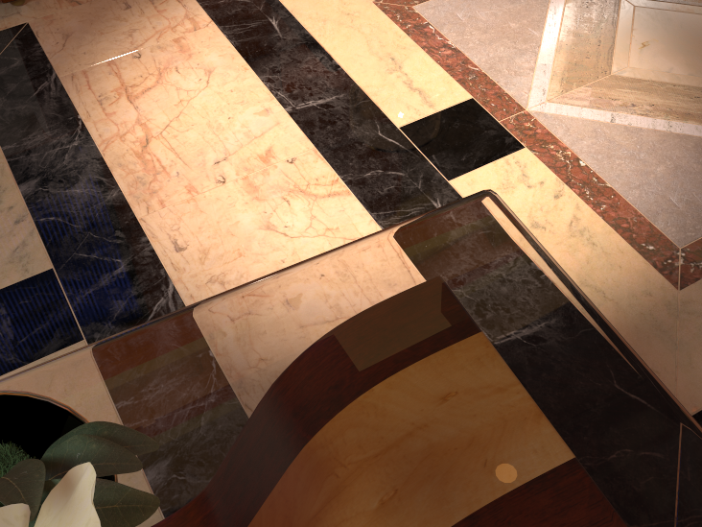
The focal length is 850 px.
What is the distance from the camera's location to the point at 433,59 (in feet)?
8.14

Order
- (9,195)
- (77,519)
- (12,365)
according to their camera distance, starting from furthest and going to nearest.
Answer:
(9,195) > (12,365) > (77,519)

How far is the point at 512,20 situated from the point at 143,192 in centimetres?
125

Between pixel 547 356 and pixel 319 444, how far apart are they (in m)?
0.35

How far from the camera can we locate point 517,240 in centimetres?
137

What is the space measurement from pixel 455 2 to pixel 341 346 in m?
1.73

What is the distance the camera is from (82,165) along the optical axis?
222 centimetres

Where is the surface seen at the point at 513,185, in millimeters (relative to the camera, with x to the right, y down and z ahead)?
(408, -196, 2144)

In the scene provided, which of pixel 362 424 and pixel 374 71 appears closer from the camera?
pixel 362 424

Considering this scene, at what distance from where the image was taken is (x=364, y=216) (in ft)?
6.84

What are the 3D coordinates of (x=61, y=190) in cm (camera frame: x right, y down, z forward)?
(-74, -19, 216)

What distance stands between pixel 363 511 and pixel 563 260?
1.07 meters

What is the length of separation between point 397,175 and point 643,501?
123cm

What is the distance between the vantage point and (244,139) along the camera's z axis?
2.27 m

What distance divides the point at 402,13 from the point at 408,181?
2.42 feet

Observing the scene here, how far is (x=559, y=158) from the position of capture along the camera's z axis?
220cm

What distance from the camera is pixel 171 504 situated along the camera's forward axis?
1.10 m

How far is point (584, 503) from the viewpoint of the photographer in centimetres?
109

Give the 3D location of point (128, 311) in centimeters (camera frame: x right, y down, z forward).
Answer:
(-50, 11, 191)

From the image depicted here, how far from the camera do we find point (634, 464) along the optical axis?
1.12m

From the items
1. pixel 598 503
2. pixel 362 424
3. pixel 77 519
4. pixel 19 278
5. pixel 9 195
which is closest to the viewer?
pixel 77 519

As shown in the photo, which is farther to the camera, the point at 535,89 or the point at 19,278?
the point at 535,89
